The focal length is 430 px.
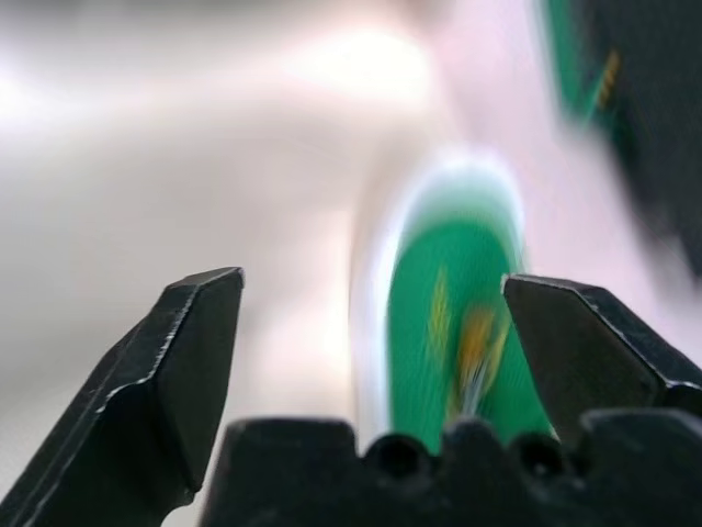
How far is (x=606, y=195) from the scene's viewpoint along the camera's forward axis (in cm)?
28.3

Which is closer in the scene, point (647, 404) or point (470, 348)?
point (647, 404)

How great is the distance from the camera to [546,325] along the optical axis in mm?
88

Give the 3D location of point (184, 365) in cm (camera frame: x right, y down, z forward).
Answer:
(-2.5, 1.6, 6.7)

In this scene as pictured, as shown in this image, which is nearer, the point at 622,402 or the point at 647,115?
the point at 622,402

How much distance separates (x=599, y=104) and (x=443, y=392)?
234 millimetres

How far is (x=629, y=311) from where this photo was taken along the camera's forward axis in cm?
7.4

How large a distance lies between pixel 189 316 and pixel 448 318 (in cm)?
11.3

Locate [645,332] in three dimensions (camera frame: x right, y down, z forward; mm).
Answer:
(48, 11, 69)

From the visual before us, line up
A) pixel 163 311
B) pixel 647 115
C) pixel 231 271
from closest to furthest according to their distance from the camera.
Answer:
pixel 163 311 < pixel 231 271 < pixel 647 115

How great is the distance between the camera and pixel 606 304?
75mm

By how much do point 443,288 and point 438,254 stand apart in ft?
0.043

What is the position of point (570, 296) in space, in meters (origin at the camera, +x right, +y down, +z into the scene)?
(0.042, 0.006, 0.080)

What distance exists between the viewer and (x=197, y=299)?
0.075m

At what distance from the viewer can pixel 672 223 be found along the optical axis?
265mm

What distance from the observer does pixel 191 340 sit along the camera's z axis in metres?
0.070

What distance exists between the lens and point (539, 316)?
0.299 feet

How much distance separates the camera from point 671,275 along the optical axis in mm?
281

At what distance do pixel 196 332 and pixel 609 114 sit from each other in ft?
1.000

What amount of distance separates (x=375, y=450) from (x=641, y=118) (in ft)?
0.993

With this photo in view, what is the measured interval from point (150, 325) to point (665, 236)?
312 millimetres

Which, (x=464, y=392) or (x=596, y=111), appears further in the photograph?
(x=596, y=111)

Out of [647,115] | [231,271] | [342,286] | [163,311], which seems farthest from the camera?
[647,115]
